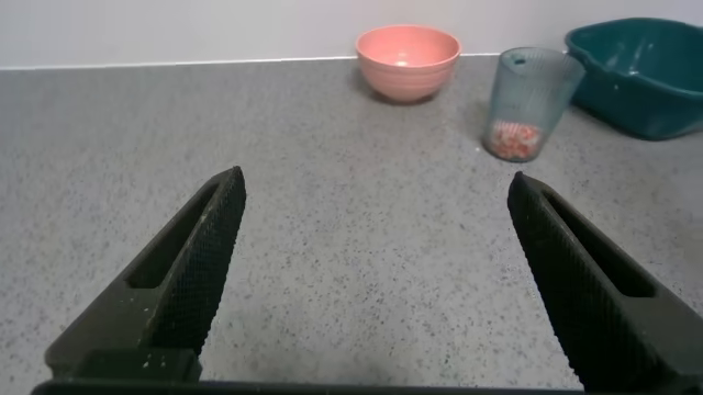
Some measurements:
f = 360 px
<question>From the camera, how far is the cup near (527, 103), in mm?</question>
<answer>around 366 mm</answer>
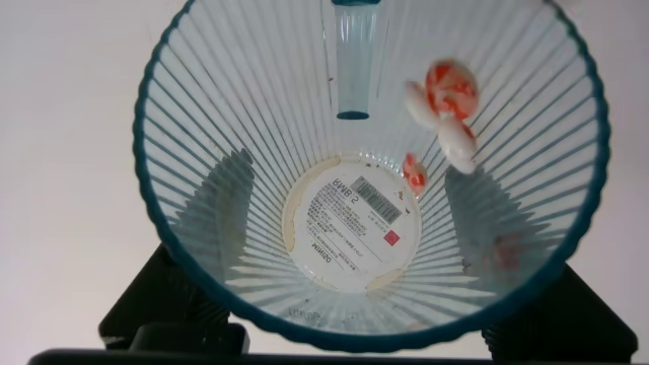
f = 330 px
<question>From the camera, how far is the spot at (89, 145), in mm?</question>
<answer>around 311 mm</answer>
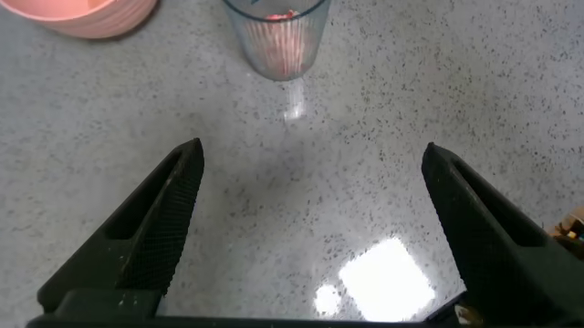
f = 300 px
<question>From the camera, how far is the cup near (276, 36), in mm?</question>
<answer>around 210 mm</answer>
